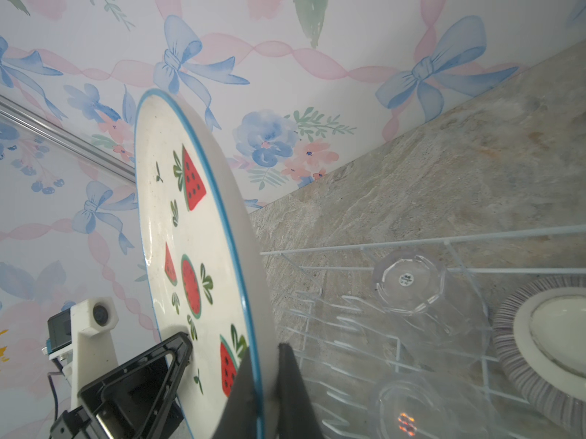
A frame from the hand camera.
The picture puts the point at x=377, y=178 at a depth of 46.9cm.
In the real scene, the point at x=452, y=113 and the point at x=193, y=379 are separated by 48.4cm, point to point.
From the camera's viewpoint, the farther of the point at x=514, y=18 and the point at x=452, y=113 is the point at x=452, y=113.
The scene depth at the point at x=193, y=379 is 17.9cm.
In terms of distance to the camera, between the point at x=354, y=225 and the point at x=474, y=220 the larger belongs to the point at x=354, y=225.
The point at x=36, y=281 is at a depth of 49.1cm.
